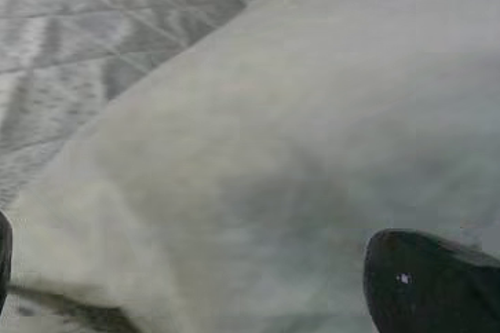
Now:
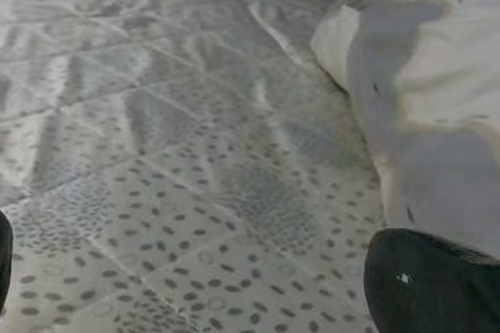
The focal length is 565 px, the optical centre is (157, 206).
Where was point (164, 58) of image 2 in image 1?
[146, 29]
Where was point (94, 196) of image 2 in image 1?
hidden
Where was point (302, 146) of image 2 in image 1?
hidden
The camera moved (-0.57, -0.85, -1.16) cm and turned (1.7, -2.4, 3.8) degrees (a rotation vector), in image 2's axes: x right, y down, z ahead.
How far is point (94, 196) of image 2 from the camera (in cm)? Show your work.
In image 1: hidden, so can't triangulate
Estimated depth: about 38.2 cm
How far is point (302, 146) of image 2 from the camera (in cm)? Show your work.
In image 1: hidden, so can't triangulate
Estimated depth: about 49.9 cm
